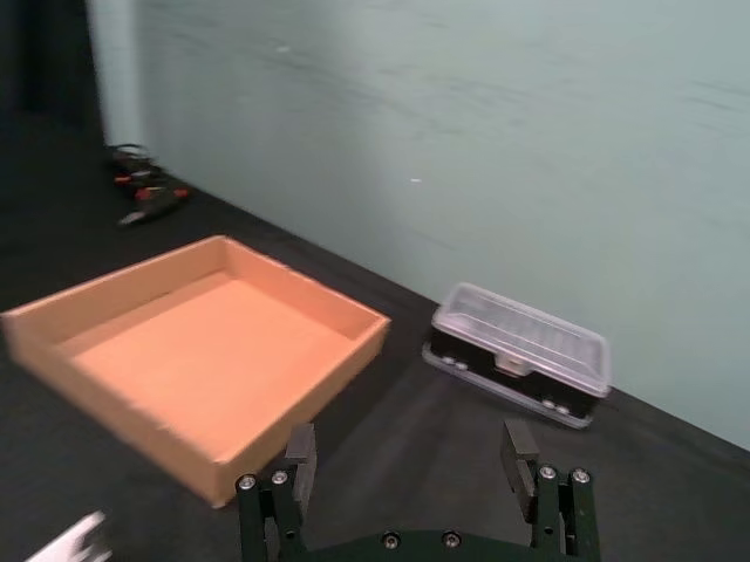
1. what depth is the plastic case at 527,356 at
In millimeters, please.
399 millimeters.
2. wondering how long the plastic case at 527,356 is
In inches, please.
6.2 inches.
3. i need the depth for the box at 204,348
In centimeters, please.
38.3 centimeters.
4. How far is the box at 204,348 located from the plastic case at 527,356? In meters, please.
0.275 meters.
